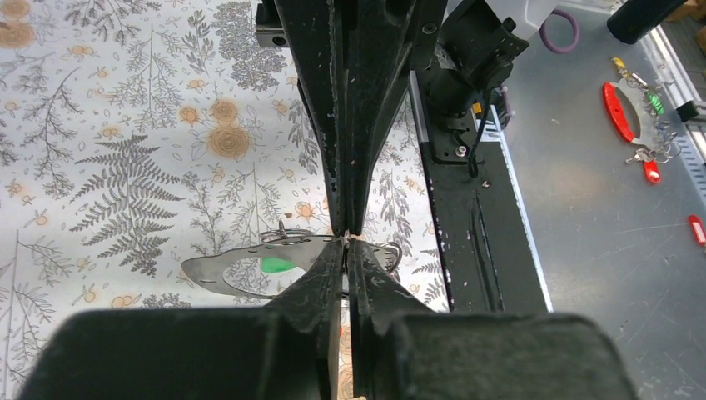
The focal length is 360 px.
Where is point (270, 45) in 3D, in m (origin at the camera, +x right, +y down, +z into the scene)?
(-0.038, -0.072, 0.163)

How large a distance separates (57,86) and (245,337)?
0.491 metres

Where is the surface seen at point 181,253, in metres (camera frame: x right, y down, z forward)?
(-0.170, 0.049, 0.348)

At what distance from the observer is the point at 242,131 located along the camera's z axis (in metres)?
0.416

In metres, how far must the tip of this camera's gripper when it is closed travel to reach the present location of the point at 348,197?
0.029

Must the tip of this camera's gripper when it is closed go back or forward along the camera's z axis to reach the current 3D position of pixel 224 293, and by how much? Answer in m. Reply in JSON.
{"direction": "forward", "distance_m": 0.193}

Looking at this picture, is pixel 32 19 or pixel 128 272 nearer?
pixel 128 272

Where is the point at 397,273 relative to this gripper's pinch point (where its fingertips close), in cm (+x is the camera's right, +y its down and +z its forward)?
(4.9, 5.8, 24.3)

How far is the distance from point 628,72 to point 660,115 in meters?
0.096

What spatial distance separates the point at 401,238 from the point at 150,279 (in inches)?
10.20

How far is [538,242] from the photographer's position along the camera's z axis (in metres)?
0.450

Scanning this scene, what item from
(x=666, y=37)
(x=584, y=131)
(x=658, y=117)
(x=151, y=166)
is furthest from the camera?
(x=666, y=37)

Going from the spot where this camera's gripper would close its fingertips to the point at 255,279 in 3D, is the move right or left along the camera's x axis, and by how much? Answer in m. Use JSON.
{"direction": "left", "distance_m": 0.097}

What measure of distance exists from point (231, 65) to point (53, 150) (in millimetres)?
212

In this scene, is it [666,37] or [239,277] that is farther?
[666,37]

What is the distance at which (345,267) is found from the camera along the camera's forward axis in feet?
0.396

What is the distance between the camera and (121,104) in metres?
0.394

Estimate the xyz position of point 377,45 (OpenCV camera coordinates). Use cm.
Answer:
(0.7, -4.8, 10.8)

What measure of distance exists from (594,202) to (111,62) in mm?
646

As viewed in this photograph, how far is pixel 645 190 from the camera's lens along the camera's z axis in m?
0.535

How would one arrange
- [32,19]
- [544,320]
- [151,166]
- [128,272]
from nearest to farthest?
[544,320], [128,272], [151,166], [32,19]

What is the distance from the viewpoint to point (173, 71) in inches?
16.74

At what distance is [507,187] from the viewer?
47.1 centimetres

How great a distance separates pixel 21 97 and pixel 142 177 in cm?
15.4

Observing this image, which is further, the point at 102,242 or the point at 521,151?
the point at 521,151

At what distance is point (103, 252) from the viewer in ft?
1.090

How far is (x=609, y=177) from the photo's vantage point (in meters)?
0.527
